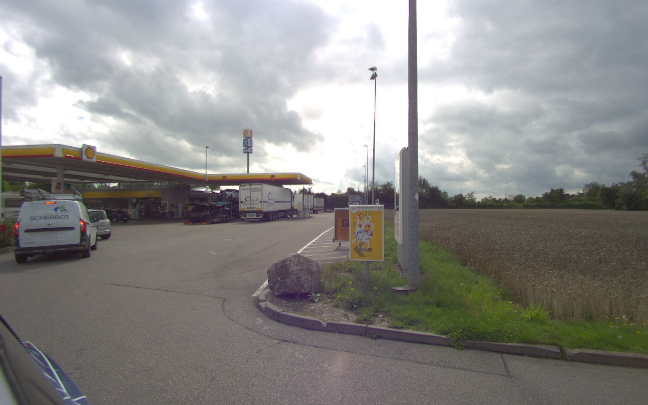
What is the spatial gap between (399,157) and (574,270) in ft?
12.9

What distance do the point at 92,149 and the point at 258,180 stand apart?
66.4ft

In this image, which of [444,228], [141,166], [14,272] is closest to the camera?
[14,272]

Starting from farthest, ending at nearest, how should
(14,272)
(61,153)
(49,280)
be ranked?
(61,153) > (14,272) > (49,280)

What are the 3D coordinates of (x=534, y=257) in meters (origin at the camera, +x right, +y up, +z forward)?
(4.50, -1.14, 7.02)

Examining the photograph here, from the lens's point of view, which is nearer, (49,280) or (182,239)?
(49,280)

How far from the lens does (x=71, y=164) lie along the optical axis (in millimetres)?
27289

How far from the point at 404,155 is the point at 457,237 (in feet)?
16.8

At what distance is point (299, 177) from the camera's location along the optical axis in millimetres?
42881

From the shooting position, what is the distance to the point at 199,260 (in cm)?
1001

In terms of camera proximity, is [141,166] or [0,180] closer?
[0,180]

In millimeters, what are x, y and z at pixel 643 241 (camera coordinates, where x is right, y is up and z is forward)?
(8576, -1025, 8908)

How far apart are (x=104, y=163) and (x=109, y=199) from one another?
2239 cm

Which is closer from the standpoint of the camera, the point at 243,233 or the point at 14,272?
the point at 14,272

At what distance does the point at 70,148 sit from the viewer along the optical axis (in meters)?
23.8

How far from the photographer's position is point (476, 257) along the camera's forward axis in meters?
8.46

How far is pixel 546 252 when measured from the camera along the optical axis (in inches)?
289

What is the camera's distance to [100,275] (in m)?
7.77

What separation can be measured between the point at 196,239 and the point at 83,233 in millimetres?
6914

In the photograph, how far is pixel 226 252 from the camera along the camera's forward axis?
38.5 ft

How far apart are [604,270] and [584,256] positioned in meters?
0.86

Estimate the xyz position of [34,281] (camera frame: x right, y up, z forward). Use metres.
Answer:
(-6.05, -1.65, 7.16)

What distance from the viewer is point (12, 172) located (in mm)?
31427
